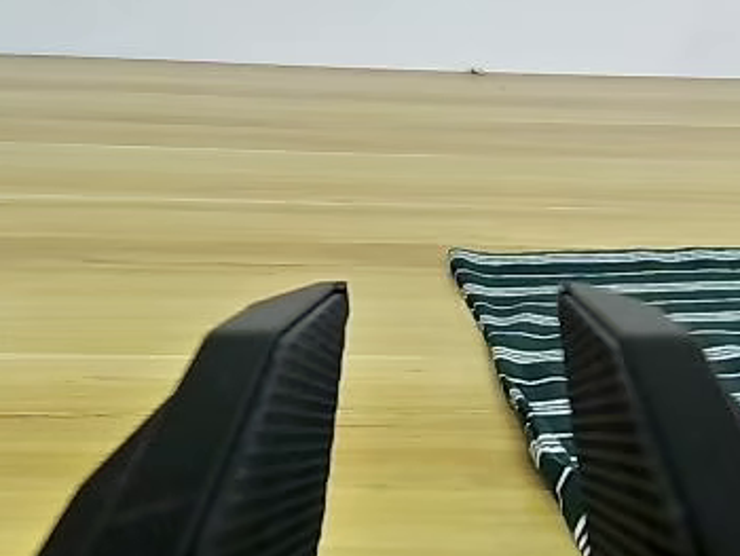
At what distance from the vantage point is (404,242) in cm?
40.8

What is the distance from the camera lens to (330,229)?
0.421 metres

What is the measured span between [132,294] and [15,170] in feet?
0.682

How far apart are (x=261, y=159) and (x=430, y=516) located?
362mm

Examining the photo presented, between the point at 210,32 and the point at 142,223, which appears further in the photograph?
the point at 210,32

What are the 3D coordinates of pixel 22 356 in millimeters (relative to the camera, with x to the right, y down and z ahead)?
(-154, 34, 306)

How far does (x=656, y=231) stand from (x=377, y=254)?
195 millimetres

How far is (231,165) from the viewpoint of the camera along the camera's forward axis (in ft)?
1.665

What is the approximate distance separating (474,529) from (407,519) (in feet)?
0.078

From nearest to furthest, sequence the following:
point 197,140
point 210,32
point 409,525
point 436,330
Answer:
point 409,525
point 436,330
point 197,140
point 210,32

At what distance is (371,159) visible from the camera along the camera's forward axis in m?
0.529

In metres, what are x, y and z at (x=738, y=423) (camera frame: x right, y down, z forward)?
(0.036, 0.014, 0.061)

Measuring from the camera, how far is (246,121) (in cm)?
60.1

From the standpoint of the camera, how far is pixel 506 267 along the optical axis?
37.8cm

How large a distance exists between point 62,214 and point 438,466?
1.012 feet

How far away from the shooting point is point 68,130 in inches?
22.33

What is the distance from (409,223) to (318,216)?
62 mm

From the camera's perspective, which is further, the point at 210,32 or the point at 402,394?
the point at 210,32

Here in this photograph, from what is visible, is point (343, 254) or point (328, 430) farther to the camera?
point (343, 254)

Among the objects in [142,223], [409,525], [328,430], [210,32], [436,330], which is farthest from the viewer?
[210,32]

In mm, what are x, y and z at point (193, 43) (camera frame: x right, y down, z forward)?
(-214, -287, 789)

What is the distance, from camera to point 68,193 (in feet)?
1.495

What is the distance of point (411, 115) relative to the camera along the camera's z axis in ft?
2.086
